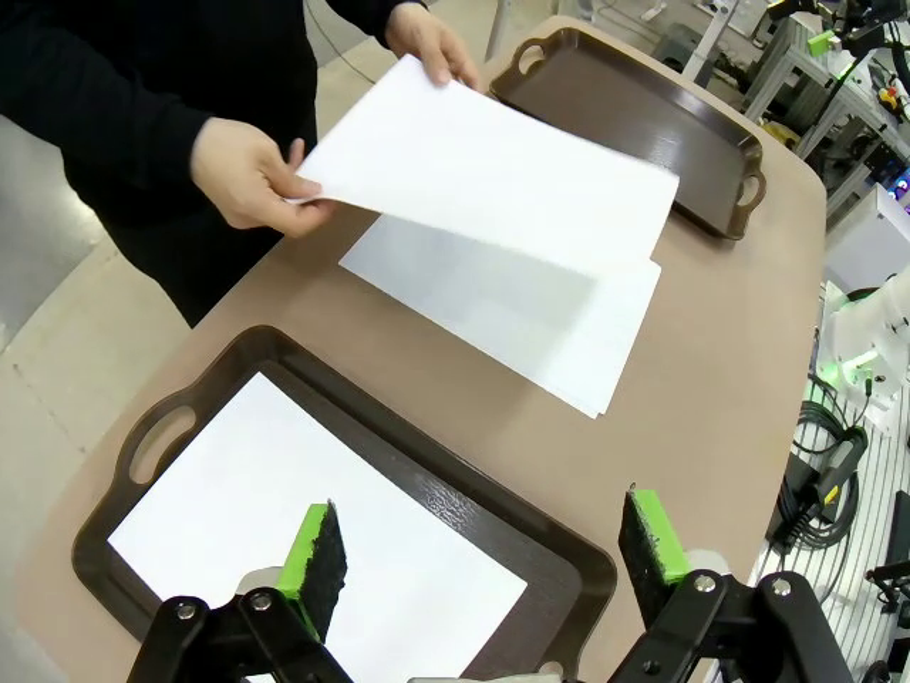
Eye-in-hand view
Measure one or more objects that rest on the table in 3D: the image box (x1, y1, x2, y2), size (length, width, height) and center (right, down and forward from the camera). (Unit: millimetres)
- brown plastic tray: [73, 326, 616, 679]; [420, 292, 22]; [-102, 189, 367] mm

